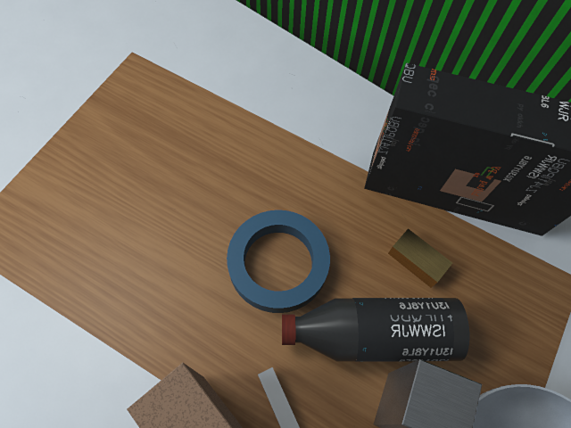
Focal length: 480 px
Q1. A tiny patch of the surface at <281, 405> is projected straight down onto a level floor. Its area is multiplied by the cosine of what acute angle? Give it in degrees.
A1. 0 degrees

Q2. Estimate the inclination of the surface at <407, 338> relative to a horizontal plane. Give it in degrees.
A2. 26 degrees

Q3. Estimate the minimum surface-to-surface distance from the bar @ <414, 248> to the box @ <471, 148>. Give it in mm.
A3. 47 millimetres

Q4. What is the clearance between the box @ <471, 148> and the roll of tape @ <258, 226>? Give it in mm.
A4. 85 millimetres

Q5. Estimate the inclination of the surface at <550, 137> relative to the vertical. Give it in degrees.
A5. 90 degrees

